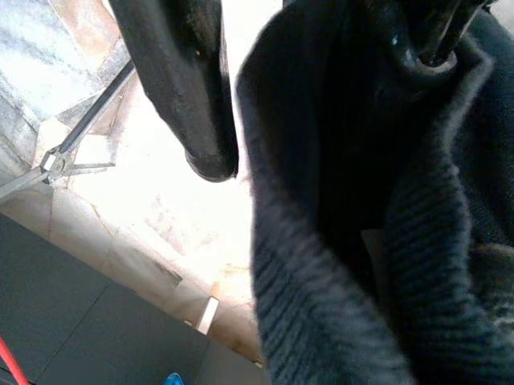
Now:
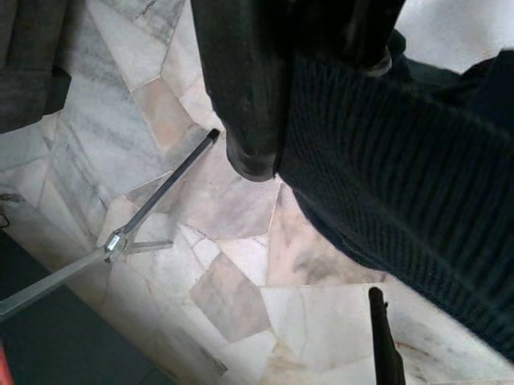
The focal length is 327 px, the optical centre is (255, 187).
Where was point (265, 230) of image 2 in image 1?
hidden
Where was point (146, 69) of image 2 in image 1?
hidden
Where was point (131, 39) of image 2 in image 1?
hidden
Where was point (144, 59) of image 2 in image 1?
hidden
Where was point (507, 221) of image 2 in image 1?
on the gripper
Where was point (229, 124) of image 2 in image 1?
on the gripper
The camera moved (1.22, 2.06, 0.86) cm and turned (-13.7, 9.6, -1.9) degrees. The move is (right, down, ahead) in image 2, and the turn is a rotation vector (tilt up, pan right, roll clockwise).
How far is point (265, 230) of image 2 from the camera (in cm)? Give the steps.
Same point in image 1: hidden, so can't triangulate
Estimated depth ≈ 97.8 cm
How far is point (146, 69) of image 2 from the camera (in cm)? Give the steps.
Same point in image 1: hidden, so can't triangulate
Estimated depth ≈ 92.2 cm
